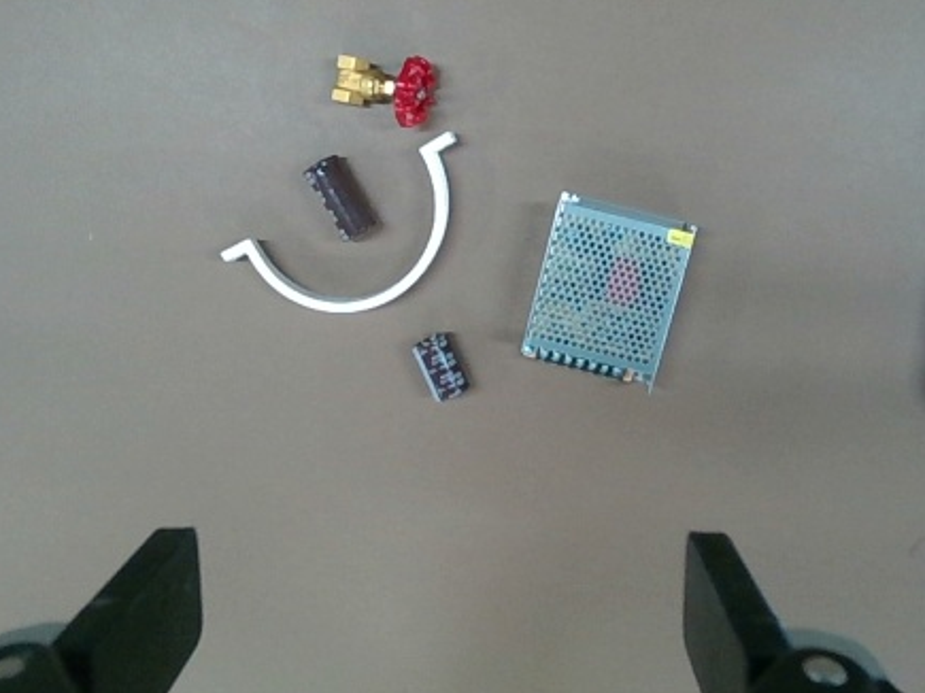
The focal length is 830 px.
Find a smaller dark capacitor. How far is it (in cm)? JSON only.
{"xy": [328, 177], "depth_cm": 61.2}
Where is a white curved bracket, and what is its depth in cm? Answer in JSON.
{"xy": [247, 251], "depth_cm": 62.5}
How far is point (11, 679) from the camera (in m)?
0.102
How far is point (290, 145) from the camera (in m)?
0.635
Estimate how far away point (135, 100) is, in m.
0.634
